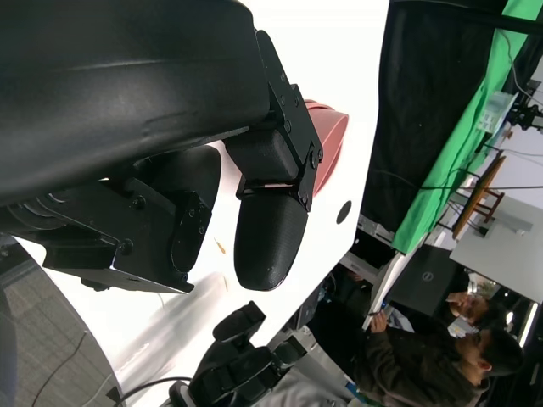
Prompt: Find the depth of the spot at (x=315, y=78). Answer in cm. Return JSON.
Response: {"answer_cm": 42.2}

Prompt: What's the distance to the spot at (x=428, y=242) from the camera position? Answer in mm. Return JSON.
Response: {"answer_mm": 1567}

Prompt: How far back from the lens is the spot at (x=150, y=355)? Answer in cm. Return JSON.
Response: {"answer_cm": 41.5}

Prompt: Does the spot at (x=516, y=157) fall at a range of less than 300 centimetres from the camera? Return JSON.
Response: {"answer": true}

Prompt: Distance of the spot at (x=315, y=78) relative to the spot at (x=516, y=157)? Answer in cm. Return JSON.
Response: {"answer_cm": 171.8}

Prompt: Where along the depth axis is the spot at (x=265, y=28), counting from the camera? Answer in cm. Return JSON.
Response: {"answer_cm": 31.8}

